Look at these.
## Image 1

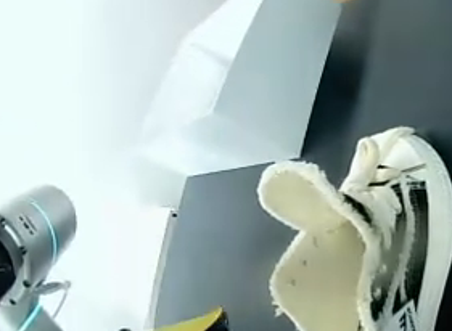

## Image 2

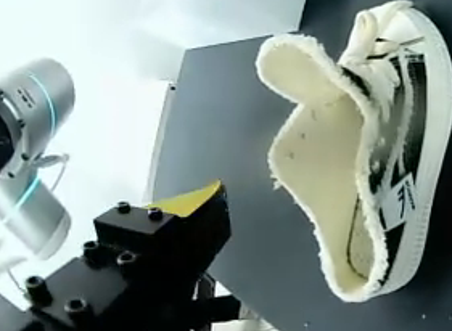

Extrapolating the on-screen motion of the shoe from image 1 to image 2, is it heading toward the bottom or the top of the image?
the top
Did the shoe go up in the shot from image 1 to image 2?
yes
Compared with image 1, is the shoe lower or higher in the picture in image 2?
higher
